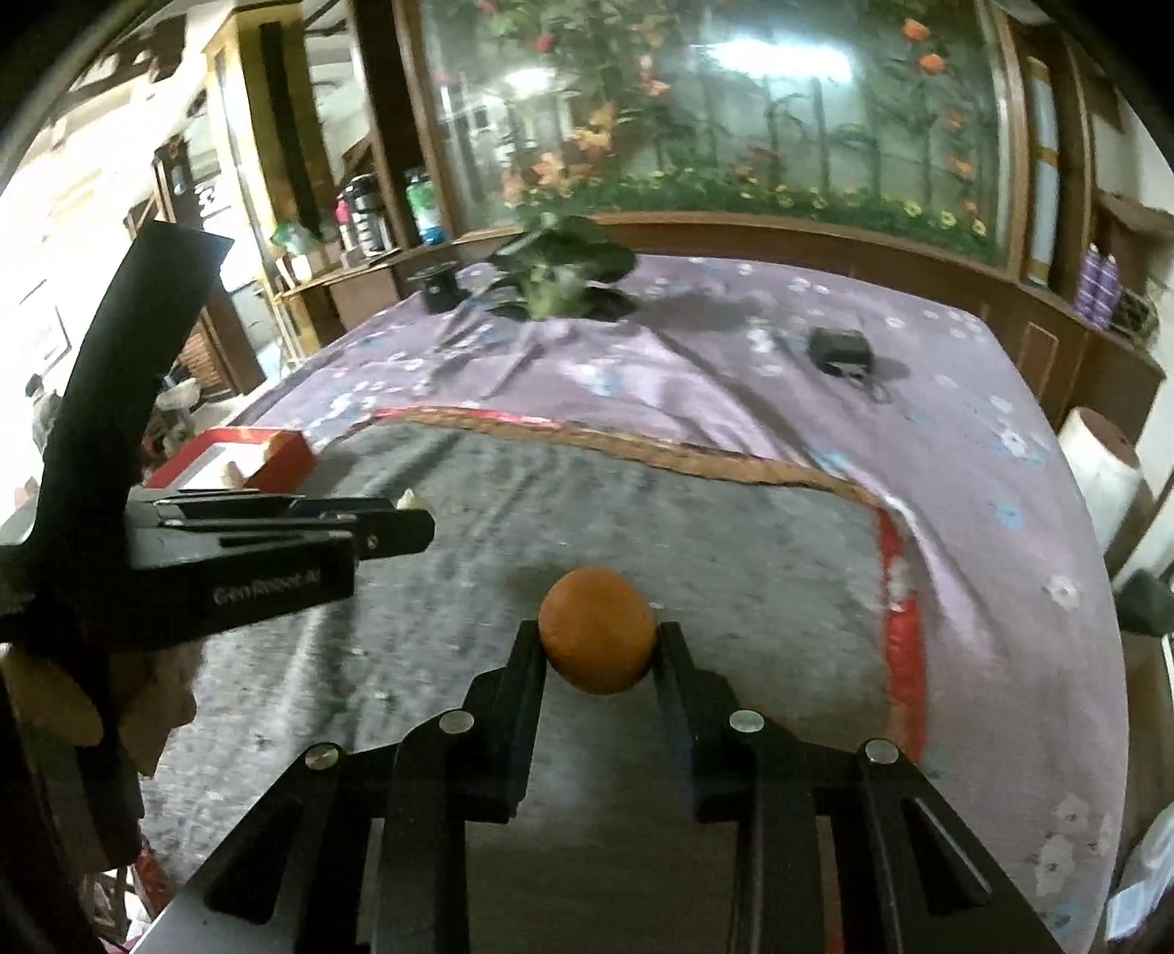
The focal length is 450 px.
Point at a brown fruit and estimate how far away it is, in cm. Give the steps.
Position in the image: (596, 627)
Edge pixels: (551, 587), (644, 674)
Size in pixels = √((644 − 551)² + (674 − 587)²) = 127 px
True size ≈ 3.1 cm
Distance = focal length × true size ÷ size in pixels = 450 × 3.1 ÷ 127 = 11.0 cm
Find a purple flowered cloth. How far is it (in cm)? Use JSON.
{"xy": [947, 435], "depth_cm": 23.8}
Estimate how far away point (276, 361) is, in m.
3.065
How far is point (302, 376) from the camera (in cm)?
48.7
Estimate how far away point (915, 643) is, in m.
0.146
